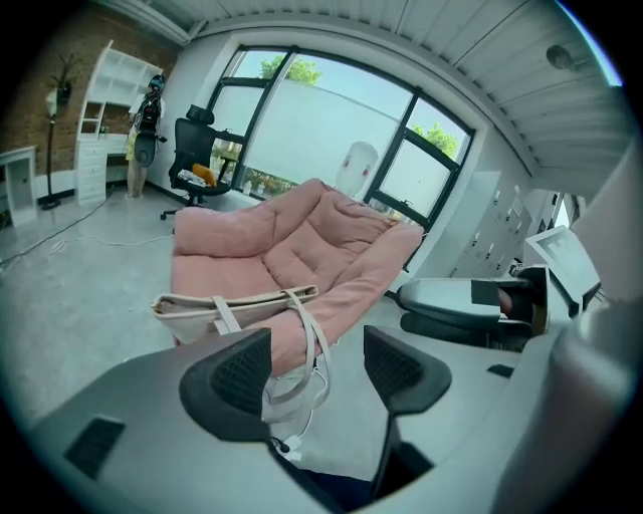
[request] Could you check which is nearer to the camera, the surface at <289, 271> or the surface at <366, 304>?
[reply] surface at <366, 304>
[request] Compute the depth of the surface at <384, 308> in camera coordinates. Measure in inches. Number only.
[reply] 64.2
[request] Is it the surface at <372, 277> or the surface at <206, 132> that's closer to the camera?
[reply] surface at <372, 277>
[request] How far into the scene is the surface at <278, 156>, counting from the camera? Measure in inches. Number only.
[reply] 68.1
